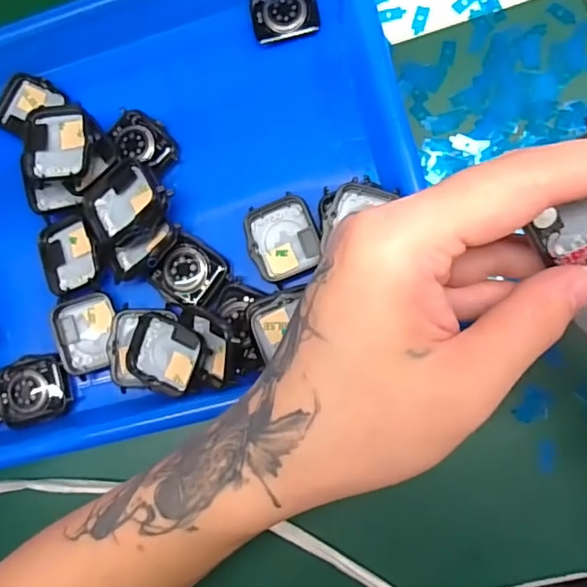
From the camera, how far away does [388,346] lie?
14.6cm

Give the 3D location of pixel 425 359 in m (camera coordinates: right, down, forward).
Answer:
(0.037, 0.018, 0.151)

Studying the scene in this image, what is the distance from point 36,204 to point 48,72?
8.3 centimetres

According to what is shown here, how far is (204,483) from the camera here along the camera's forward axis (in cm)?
17.1

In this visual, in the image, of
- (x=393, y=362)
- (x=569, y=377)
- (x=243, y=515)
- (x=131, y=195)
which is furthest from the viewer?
(x=131, y=195)

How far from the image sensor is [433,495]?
0.948 ft

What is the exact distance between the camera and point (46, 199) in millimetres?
323

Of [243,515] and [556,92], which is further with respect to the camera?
[556,92]

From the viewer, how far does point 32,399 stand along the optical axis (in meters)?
0.316

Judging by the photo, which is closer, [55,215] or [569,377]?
[569,377]

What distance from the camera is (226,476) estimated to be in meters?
0.168

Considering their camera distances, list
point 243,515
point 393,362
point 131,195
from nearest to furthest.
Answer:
1. point 393,362
2. point 243,515
3. point 131,195

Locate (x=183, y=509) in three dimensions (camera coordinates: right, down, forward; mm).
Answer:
(-35, 69, 174)

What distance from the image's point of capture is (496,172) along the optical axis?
14.2 cm

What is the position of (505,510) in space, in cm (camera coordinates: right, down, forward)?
(10.9, 11.1, 27.9)

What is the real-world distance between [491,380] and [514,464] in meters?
0.153

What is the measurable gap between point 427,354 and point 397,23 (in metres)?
0.238

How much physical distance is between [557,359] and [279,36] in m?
0.237

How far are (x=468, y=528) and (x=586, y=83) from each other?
246mm

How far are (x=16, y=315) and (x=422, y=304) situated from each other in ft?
0.949

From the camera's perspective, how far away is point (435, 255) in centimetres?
14.4

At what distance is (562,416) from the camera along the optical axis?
27.9cm

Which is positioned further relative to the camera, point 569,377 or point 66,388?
point 66,388
